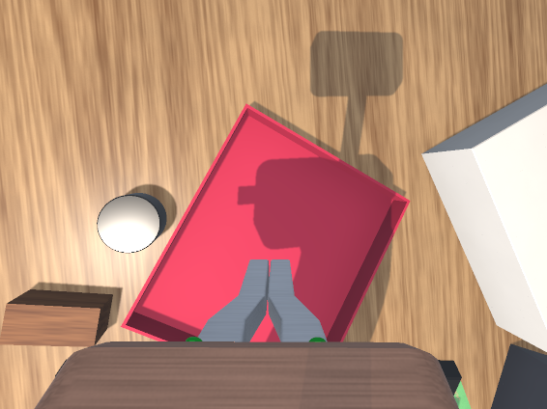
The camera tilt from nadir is 11 degrees.
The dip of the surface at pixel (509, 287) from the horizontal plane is 90 degrees.
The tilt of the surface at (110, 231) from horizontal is 0 degrees.
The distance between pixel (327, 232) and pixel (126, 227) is 17.9 cm.
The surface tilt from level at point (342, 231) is 0 degrees.
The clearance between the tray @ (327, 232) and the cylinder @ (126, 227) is 0.9 cm.
